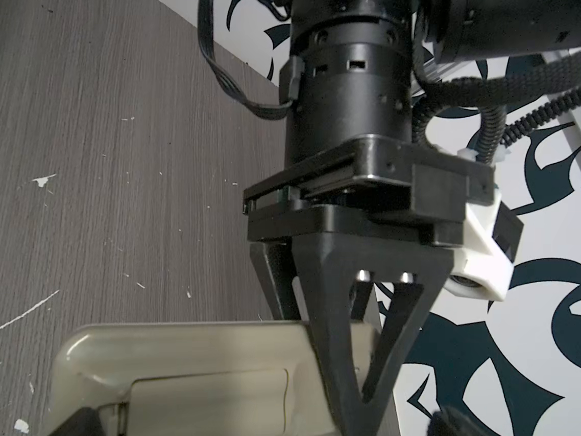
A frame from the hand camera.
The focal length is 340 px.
The separation between the fingertips and the remote control at (x=203, y=396) measures three centimetres.
